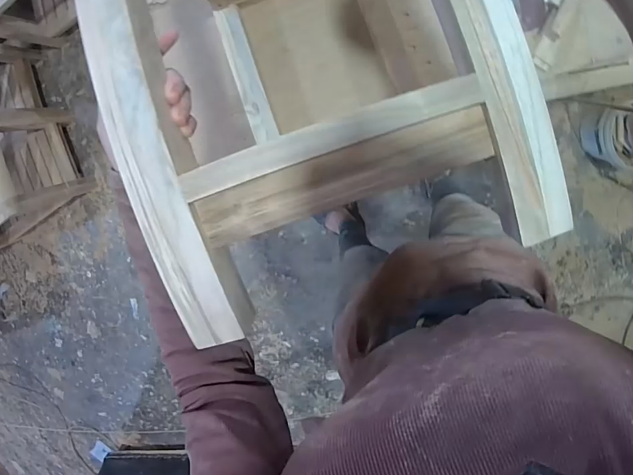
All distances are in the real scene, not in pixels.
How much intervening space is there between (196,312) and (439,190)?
0.864 m

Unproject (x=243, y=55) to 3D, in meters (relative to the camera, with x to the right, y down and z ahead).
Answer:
(-0.137, -0.323, 0.681)

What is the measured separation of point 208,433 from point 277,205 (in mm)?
186

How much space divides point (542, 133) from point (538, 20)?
1.963ft

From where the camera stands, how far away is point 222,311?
0.979 ft

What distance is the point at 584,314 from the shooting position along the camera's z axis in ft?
4.102

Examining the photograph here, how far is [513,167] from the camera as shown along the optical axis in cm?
25.4

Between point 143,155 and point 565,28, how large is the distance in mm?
752

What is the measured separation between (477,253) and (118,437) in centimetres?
191.2

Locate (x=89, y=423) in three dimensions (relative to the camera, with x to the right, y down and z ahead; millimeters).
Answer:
(-1136, 934, 1671)

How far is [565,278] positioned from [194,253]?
4.390 feet

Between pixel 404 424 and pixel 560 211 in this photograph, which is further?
pixel 560 211

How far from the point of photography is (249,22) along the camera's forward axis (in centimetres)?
71.0

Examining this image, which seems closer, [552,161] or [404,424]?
[404,424]

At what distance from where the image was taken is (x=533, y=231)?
0.265 meters

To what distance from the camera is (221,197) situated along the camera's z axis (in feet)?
0.936

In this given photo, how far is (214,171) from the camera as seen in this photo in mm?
270

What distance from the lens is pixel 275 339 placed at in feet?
4.584

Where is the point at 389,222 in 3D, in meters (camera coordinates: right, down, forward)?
(0.222, -0.044, 1.241)

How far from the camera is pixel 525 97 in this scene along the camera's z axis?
0.794ft
